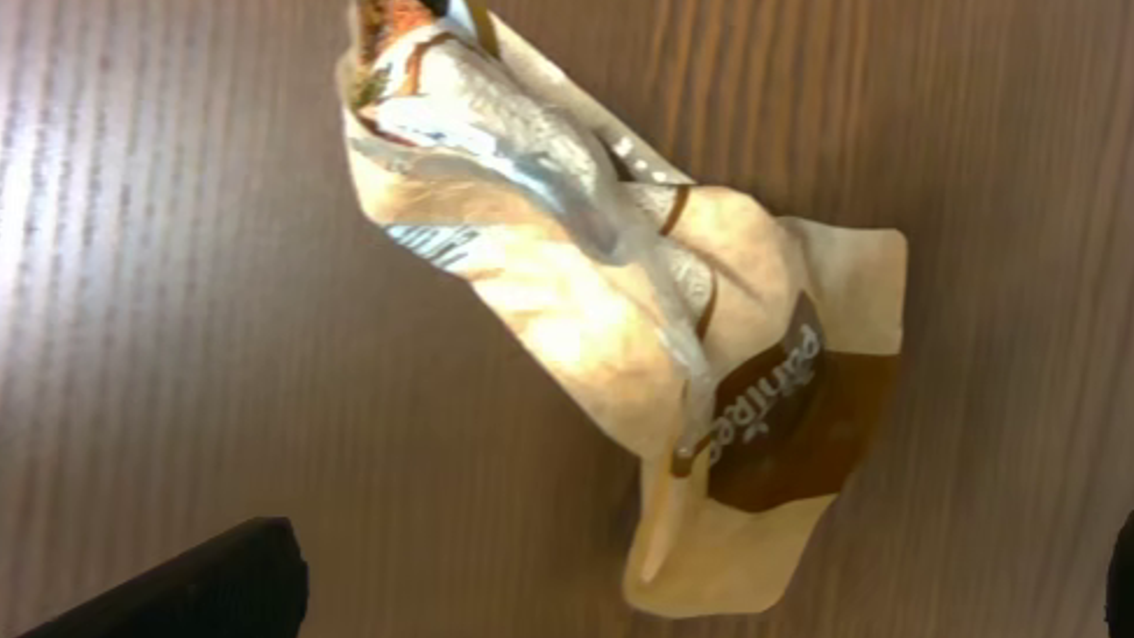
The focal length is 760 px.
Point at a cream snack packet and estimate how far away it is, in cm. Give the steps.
Location: (704, 310)
Edges: (350, 163), (848, 469)
Apparent span = sqrt((848 - 350)**2 + (469 - 163)**2) = 584 px
Actual span ~ 16.0 cm
Depth = focal length * actual span / apparent span = 760 * 16.0 / 584 = 20.8 cm
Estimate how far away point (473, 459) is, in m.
0.24
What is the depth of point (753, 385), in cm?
22.9
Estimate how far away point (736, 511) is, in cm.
21.7
